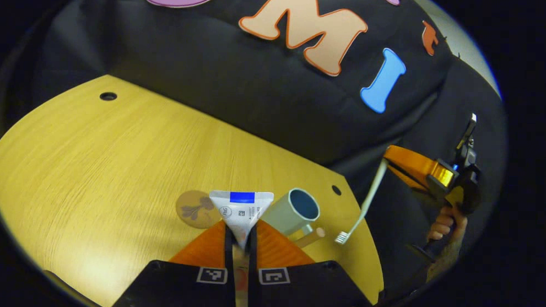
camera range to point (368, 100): 54 centimeters
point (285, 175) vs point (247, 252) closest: point (247, 252)
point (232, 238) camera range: 11 centimeters
